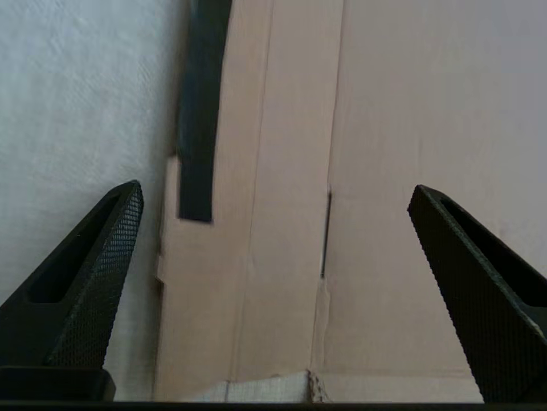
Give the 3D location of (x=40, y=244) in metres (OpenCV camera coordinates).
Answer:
(-0.083, 0.014, 0.125)

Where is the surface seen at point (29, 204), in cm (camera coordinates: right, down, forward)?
(-8.6, -0.1, 12.3)

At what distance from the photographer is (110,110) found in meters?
0.135

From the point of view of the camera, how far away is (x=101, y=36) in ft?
0.434

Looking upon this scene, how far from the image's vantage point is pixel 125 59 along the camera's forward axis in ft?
0.450

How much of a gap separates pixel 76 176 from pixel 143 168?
2.6 centimetres

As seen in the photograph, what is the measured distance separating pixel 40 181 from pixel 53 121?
0.85 inches

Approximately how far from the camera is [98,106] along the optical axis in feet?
0.434

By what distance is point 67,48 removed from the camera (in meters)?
0.128

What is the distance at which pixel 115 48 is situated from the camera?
0.443ft

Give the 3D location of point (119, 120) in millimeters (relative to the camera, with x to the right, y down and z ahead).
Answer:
(-59, -33, 137)

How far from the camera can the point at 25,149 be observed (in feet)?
0.402

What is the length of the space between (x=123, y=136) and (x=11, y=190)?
0.043 meters

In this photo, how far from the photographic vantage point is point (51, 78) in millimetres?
125

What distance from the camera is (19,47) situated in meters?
0.122
